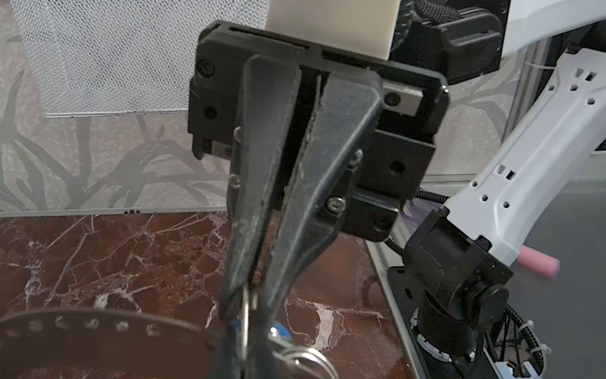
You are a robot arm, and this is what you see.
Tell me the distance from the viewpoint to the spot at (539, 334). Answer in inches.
20.5 in

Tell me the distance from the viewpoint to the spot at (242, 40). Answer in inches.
5.6 in

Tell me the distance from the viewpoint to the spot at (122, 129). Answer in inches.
25.3 in

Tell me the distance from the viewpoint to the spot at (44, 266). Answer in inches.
21.1 in

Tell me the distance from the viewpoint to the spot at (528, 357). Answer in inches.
19.6 in

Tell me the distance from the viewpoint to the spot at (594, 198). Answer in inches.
29.1 in

